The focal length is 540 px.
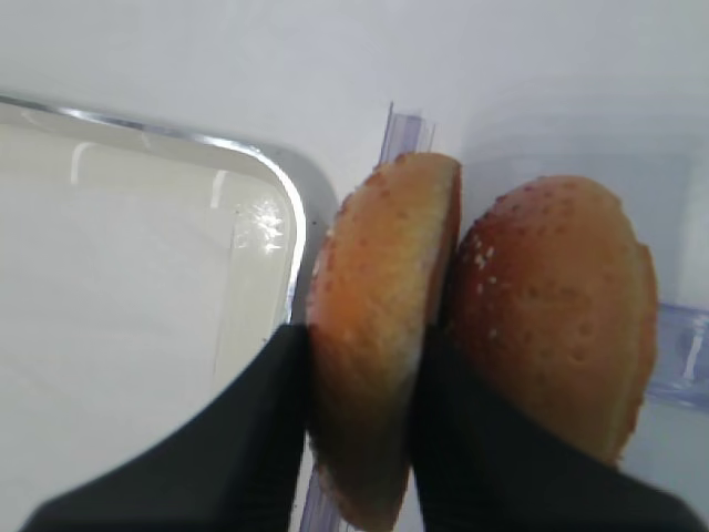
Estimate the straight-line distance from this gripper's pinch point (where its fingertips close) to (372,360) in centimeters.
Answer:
2.9

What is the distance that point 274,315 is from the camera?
20.7 cm

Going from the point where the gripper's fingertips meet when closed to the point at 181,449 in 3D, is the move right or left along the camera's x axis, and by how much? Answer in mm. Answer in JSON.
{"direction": "left", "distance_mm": 22}

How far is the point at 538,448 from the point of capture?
2.81 inches

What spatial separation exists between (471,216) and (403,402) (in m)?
0.112

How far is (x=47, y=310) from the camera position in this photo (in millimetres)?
218

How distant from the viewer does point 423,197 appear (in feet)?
0.340

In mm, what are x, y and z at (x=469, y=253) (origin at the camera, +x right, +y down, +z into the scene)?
(28, 1, 134)

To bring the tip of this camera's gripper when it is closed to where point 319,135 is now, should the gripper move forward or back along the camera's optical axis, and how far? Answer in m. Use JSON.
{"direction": "forward", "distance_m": 0.076}

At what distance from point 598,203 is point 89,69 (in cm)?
18.5

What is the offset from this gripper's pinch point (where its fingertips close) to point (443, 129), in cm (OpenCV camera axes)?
(3.1, -6.8, 7.0)

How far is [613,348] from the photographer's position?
0.102 metres

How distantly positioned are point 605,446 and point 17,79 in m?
0.231

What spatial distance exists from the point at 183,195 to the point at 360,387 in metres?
0.137

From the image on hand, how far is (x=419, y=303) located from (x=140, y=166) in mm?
152

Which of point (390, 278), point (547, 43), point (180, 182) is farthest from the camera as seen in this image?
point (180, 182)

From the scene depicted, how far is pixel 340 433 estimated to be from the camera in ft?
0.335

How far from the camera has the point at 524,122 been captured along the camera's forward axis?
0.621 feet

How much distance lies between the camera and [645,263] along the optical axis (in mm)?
113

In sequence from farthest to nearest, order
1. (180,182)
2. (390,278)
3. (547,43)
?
(180,182) → (547,43) → (390,278)

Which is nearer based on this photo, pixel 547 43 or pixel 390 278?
pixel 390 278

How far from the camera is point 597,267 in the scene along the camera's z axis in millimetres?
108

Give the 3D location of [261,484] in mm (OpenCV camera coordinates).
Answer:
(-12, 30, 69)

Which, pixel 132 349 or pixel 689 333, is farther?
pixel 132 349

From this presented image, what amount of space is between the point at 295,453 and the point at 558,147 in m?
0.139

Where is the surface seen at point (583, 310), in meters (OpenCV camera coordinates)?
(0.044, 0.012, 0.105)

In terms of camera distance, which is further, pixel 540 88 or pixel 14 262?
pixel 14 262
